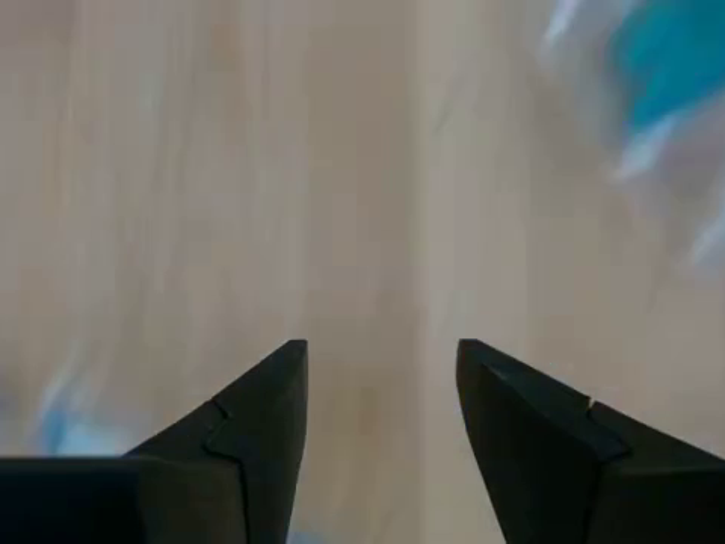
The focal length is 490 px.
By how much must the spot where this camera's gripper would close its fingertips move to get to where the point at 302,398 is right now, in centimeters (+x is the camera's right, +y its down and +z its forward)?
(-1.6, 0.5, -1.7)

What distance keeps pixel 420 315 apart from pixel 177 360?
9.6cm

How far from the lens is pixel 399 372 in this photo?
0.637 feet

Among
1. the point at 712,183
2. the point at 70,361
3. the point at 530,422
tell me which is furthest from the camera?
the point at 712,183

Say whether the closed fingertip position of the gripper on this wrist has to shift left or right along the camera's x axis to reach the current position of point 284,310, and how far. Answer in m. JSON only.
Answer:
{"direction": "left", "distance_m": 0.035}

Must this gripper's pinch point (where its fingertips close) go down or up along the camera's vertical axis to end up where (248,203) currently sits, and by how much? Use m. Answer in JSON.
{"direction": "up", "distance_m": 0.046}

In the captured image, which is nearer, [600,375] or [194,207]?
[194,207]

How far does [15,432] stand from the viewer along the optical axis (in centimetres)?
16.3

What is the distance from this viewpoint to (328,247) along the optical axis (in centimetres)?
19.6

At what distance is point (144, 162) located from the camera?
18.6 cm

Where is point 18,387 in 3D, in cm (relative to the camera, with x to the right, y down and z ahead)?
(-12.3, 4.1, 16.5)

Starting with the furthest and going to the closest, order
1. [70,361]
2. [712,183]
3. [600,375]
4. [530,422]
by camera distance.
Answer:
[712,183]
[600,375]
[70,361]
[530,422]

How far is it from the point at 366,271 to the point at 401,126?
0.065m

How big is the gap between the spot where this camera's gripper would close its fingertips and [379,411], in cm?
8.8

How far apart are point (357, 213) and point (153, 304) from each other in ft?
0.286

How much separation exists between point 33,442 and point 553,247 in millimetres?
217

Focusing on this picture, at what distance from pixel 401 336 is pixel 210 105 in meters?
0.121

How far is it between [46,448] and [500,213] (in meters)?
0.198

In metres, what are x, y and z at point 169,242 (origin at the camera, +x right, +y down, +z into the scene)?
(-0.074, -0.011, 0.183)

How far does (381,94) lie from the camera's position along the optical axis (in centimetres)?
21.0

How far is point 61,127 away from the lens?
18.1 cm

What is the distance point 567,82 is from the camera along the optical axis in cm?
23.0

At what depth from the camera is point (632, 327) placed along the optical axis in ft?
0.715

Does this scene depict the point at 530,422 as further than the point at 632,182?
No

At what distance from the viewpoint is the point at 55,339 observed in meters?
0.170

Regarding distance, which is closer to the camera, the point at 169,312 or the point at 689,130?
the point at 169,312

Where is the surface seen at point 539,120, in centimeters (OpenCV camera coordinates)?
(8.0, -6.8, 22.4)
